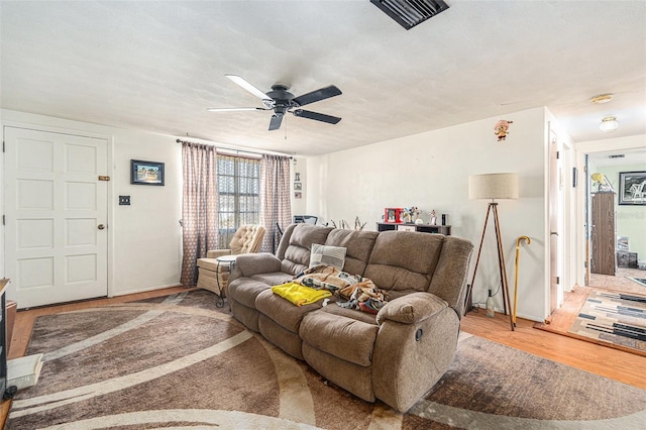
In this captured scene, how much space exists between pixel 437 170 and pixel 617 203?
546 centimetres

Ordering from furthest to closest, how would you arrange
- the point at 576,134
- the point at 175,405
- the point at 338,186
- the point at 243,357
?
the point at 338,186 → the point at 576,134 → the point at 243,357 → the point at 175,405

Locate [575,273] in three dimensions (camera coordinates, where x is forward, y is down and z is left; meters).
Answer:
(4.85, 0.94, -4.09)

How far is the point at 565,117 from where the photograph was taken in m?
3.58

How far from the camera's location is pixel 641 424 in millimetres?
1736

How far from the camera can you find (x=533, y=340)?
9.42 feet

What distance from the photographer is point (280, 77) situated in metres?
2.57

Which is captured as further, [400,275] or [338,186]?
[338,186]

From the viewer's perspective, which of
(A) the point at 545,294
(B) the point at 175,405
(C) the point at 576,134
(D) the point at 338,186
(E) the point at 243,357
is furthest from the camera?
(D) the point at 338,186

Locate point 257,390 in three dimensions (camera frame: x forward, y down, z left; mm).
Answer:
(2033, 1188, 442)

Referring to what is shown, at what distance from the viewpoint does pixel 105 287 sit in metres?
4.20

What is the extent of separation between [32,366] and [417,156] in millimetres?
4642

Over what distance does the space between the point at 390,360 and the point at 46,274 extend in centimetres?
440

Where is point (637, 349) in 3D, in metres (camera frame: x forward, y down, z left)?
(2.66, 1.20, -2.79)

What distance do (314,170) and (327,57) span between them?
420 cm

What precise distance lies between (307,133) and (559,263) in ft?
12.6

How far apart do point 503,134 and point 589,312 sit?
2.42 meters

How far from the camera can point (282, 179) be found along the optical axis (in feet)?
19.5

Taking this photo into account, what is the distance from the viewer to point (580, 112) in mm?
3400

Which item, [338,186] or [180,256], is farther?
[338,186]

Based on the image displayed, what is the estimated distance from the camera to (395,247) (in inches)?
105

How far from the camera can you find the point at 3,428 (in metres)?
1.69

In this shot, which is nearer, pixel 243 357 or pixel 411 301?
pixel 411 301
